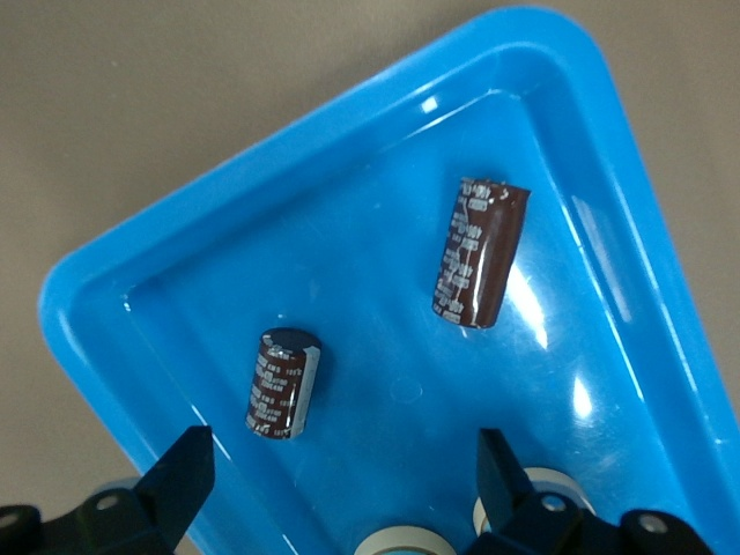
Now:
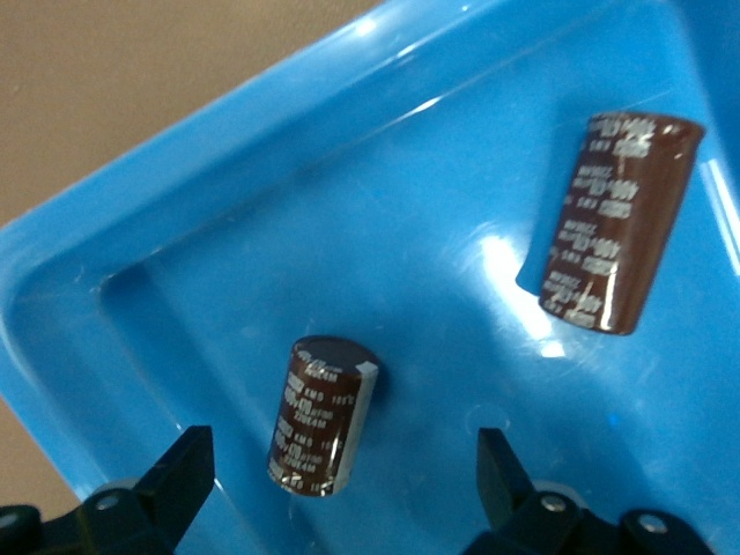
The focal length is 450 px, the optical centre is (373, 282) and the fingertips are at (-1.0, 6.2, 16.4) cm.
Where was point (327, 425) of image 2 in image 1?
[283, 389]
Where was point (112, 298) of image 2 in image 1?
[135, 301]
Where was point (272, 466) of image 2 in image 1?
[248, 418]
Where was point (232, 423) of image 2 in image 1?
[222, 390]
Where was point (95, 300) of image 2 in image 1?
[123, 302]
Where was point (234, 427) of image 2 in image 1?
[223, 393]
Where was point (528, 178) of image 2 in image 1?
[426, 217]
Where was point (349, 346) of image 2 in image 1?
[301, 335]
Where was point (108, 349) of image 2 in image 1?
[133, 337]
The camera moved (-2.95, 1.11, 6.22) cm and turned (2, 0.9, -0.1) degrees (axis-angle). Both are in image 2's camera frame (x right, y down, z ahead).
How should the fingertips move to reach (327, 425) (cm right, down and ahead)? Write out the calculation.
Same point in image 1: (283, 389)
Lens distortion: small
With the camera's turn undone = (283, 389) rotated by (-2, -0.9, 0.1) degrees = (275, 406)
Disparity in x = 275 - 327 = -52 px
Pixels from centre = 275 - 373 = -98 px
Depth = (focal length * move right - pixels from centre * move ahead) / disparity = (450 * (-2.95) - (-98) * 6.22) / (-52) = (-1327.5 - (-609.56)) / (-52) = -717.94 / (-52) = 13.8 cm
Right of the camera = (x - centre x) * depth / focal length = (327 - 373) * 13.8 / 450 = -1.4 cm
Down from the camera = (y - centre y) * depth / focal length = (425 - 282) * 13.8 / 450 = 4.4 cm
Offset = (right, down, depth) - fingertips = (-1.4, 4.4, 13.8) - (-1.0, 6.2, 16.4) = (-0.4, -1.8, -2.6) cm
Between the fingers? no
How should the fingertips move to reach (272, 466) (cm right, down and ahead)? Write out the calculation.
Same point in image 1: (248, 418)
Lens distortion: small
With the camera's turn undone = (248, 418) rotated by (-2, -0.9, 0.1) degrees = (239, 436)
Disparity in x = 239 - 272 = -33 px
Pixels from centre = 239 - 373 = -134 px
Depth = (focal length * move right - pixels from centre * move ahead) / disparity = (450 * (-2.95) - (-134) * 6.22) / (-33) = (-1327.5 - (-833.48)) / (-33) = -494.02 / (-33) = 15.0 cm
Right of the camera = (x - centre x) * depth / focal length = (272 - 373) * 15.0 / 450 = -3.4 cm
Down from the camera = (y - centre y) * depth / focal length = (466 - 282) * 15.0 / 450 = 6.1 cm
Offset = (right, down, depth) - fingertips = (-3.4, 6.1, 15.0) - (-1.0, 6.2, 16.4) = (-2.4, -0.1, -1.4) cm
Between the fingers? maybe
